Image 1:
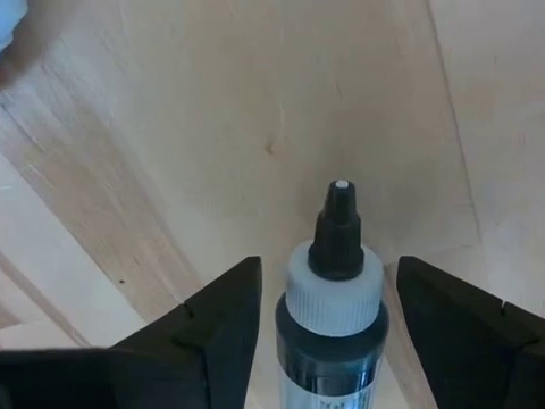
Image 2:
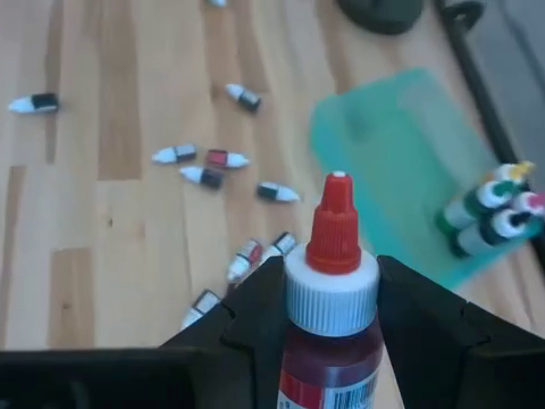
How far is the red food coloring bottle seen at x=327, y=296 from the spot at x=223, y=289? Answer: 31.9 centimetres
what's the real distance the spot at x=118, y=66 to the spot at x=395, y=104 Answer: 37.9 centimetres
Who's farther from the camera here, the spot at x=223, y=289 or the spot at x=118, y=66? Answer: The spot at x=118, y=66
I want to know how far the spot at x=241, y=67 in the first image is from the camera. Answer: 9.6 centimetres
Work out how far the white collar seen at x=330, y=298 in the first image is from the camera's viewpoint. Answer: 8.6 centimetres
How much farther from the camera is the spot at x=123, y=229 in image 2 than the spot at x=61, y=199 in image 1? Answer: 27.3 centimetres
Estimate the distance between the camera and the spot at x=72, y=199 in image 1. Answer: 13.1 centimetres
